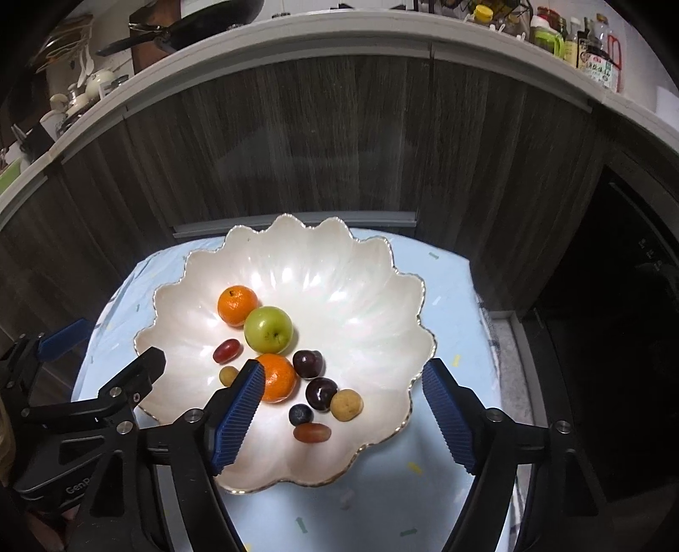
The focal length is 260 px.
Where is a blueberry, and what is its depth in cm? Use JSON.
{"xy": [301, 414], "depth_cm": 20.9}
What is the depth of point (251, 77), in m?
0.301
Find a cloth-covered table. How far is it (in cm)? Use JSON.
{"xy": [449, 297], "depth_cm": 29.1}
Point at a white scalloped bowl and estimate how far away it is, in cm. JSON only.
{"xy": [339, 271], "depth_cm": 29.8}
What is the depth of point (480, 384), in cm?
22.1
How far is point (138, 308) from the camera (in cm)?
31.4
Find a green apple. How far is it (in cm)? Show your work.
Pixel: (268, 330)
Endpoints: (243, 330), (294, 330)
Apparent span = 294 - 243 = 51 px
Physical span: about 5.0 cm
Distance = focal length * physical span / apparent span = 260 * 5.0 / 51 = 25.5 cm
